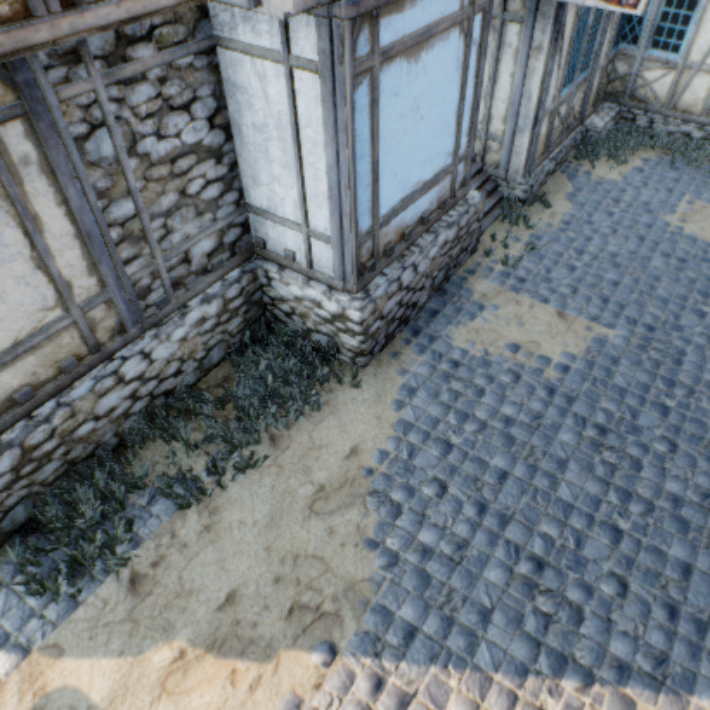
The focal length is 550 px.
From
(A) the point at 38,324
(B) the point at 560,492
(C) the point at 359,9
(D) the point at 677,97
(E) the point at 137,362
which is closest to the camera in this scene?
(C) the point at 359,9

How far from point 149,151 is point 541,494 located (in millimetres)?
5292

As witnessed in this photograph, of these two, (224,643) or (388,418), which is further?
(388,418)

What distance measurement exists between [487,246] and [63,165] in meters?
6.29

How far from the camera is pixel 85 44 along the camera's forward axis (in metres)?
4.73

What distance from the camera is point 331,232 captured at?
631 cm

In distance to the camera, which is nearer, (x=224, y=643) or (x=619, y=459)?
(x=224, y=643)

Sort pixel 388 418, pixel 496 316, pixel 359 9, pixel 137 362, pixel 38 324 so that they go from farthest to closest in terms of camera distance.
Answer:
1. pixel 496 316
2. pixel 388 418
3. pixel 137 362
4. pixel 38 324
5. pixel 359 9

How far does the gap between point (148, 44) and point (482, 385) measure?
196 inches

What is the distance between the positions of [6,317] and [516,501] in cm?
517

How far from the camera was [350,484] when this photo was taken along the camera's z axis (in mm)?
6029

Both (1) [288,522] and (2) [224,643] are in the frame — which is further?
(1) [288,522]

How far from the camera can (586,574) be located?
5181mm

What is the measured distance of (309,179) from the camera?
6.08m

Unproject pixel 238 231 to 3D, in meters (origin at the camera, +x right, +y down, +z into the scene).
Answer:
(-1.40, -1.50, 7.03)

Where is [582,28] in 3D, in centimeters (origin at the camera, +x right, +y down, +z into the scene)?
(389, -550, 937)

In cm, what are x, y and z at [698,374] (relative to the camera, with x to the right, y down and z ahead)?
(458, 28, 699)

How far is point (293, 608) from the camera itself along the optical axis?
16.7 ft

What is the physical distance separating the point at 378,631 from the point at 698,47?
12.4 m

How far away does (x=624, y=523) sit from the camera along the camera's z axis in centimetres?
554

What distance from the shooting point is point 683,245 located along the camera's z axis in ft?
29.8

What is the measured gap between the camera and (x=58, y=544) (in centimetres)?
561

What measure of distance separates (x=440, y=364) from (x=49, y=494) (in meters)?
4.67
